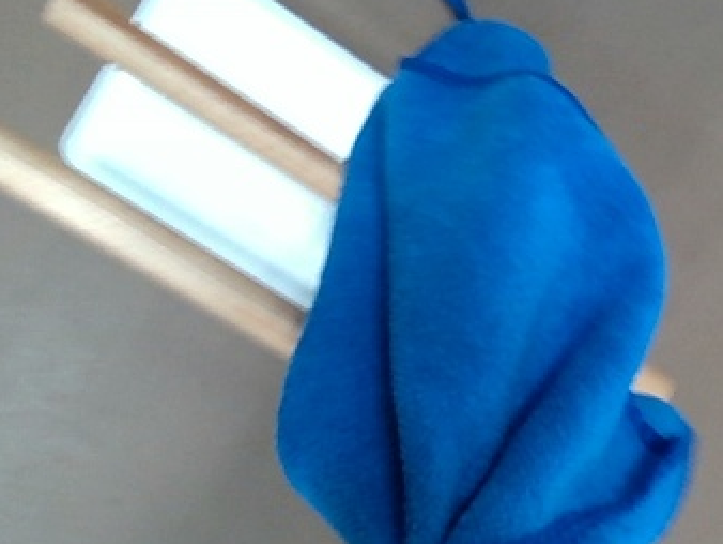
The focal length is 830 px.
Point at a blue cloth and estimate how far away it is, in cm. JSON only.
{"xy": [467, 435], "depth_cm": 13.3}
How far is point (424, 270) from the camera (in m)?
0.146
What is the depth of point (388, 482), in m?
0.133
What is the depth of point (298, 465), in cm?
14.2
